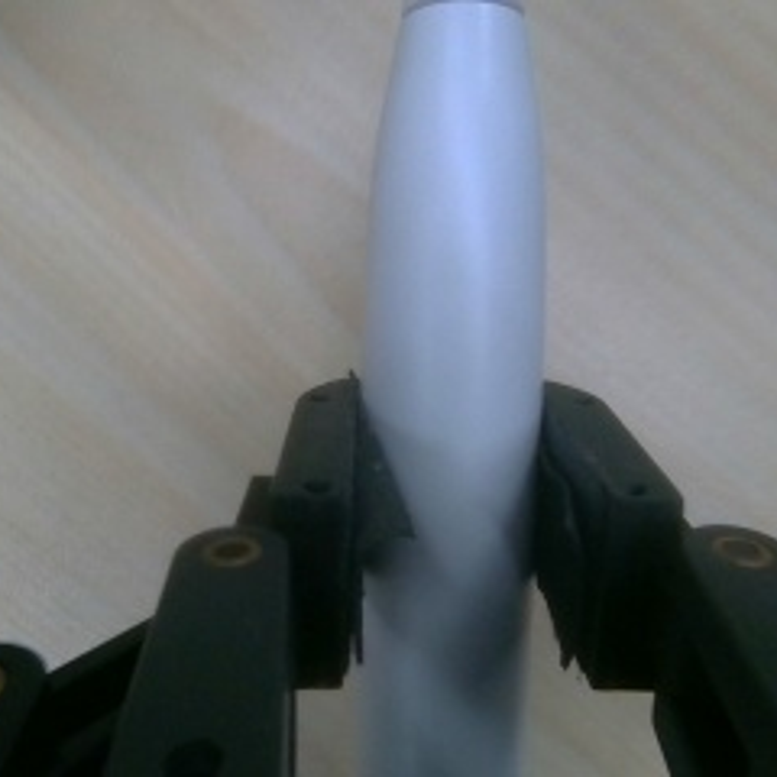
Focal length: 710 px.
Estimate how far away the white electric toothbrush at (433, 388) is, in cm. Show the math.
Actual size ≈ 2.3 cm
Edges: (364, 388), (542, 388)
Size in pixels = 542 − 364 = 178 px
Depth = focal length × actual size ÷ size in pixels = 710 × 2.3 ÷ 178 = 9.2 cm
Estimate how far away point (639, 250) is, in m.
0.152
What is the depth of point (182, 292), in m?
0.149
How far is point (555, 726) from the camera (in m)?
0.155
